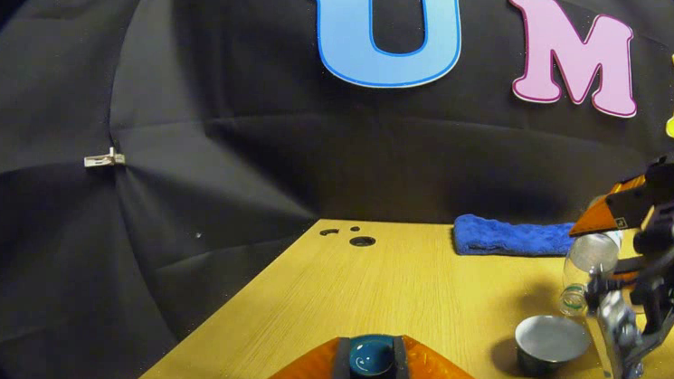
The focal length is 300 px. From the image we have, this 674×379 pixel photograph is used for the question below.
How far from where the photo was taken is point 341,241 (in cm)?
59.8

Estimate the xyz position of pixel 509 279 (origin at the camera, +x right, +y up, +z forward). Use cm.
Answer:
(27.5, -16.1, 37.7)

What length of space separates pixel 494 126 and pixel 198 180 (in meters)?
0.669

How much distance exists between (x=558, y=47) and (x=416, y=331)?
2.196 feet

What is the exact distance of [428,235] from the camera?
1.939 feet

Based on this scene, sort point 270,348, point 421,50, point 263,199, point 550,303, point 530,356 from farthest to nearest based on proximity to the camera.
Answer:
point 263,199, point 421,50, point 550,303, point 270,348, point 530,356

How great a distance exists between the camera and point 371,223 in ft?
2.265

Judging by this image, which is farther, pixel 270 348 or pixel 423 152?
pixel 423 152

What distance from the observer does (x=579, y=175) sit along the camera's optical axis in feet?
1.621

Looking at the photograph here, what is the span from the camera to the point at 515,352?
0.705ft

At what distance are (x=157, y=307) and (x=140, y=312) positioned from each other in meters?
0.056

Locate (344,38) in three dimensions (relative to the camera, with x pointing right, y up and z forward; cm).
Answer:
(0.7, 34.4, 50.1)

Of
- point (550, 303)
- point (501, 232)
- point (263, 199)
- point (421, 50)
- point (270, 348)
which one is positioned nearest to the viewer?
point (270, 348)

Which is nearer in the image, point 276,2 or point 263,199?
point 276,2

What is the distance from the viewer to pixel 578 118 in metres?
0.449

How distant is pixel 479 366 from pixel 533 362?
2.42 inches

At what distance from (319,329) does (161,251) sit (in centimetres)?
46.7

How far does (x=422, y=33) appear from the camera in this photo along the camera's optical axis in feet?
1.546

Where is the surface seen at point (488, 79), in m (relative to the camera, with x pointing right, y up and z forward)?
(0.299, 0.261, 0.481)

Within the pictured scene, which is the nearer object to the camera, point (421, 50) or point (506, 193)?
point (421, 50)

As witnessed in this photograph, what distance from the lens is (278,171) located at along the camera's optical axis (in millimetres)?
663

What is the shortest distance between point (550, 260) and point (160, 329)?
847mm

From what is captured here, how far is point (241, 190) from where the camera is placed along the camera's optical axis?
666mm
